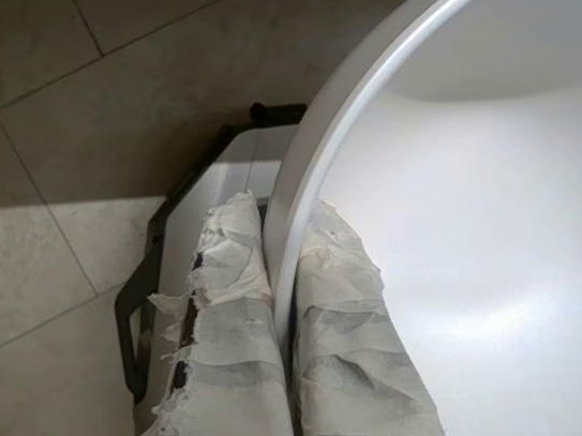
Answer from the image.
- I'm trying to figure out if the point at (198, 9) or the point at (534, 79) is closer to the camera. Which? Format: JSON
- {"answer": "point at (534, 79)"}
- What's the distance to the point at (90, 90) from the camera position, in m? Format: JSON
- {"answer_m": 1.036}
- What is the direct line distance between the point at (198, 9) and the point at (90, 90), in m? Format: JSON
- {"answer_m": 0.205}
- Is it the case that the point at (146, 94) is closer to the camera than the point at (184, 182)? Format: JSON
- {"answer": false}
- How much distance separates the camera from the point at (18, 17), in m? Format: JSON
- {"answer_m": 0.987}
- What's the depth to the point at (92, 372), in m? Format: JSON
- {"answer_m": 1.111}
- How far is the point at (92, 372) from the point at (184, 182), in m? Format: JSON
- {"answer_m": 0.428}
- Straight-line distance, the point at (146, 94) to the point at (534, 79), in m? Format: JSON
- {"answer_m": 0.985}
